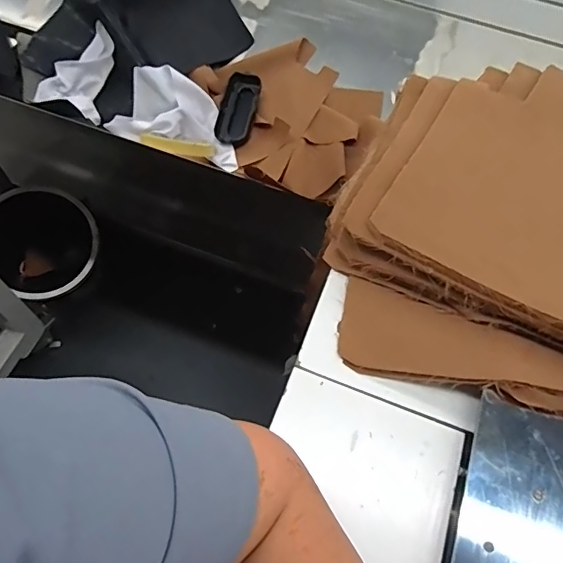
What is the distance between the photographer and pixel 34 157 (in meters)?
1.374

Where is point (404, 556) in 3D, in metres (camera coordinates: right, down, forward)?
(0.089, 0.198, 0.336)

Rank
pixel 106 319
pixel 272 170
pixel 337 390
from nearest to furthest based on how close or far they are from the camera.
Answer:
1. pixel 337 390
2. pixel 272 170
3. pixel 106 319

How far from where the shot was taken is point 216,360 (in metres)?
1.327

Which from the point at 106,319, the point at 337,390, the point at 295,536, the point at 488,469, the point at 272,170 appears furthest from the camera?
the point at 106,319

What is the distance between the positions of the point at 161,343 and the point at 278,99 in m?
0.806

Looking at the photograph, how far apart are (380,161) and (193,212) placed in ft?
2.954

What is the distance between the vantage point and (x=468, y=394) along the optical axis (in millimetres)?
395

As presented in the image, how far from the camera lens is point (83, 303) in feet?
4.001

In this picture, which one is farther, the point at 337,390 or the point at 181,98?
the point at 181,98

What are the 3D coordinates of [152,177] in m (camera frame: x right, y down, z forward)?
(-0.338, -0.272, 1.223)

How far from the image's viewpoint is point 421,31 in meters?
0.706

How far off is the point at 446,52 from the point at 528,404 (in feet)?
1.833

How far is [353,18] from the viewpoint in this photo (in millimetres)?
722

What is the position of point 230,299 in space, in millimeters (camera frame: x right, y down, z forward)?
(-146, 52, 1337)

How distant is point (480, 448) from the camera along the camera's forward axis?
0.354 metres

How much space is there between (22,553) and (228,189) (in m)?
1.183

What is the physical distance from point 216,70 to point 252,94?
7.6 cm

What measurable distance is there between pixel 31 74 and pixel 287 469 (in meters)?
0.747

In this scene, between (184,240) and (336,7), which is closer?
(336,7)

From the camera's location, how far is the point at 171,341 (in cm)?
130.0

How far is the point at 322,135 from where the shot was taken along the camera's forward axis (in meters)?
0.694

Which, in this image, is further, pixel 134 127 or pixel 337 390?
pixel 134 127
